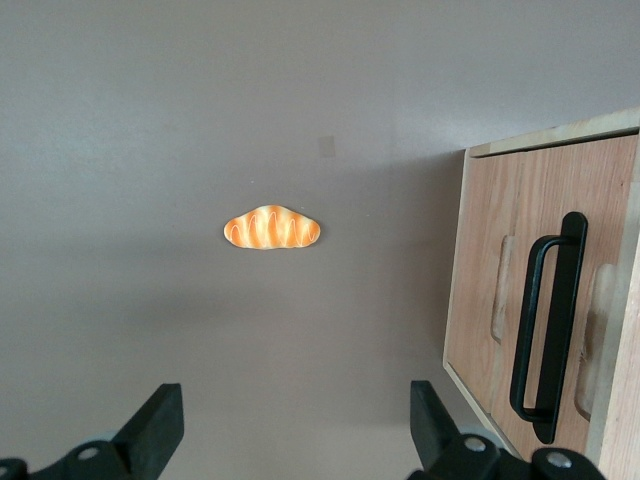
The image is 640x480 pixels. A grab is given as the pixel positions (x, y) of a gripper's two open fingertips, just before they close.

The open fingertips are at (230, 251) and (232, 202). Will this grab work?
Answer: No

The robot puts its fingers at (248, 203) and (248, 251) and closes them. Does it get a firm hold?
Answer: Yes

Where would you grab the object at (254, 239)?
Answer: [[272, 198], [273, 253]]

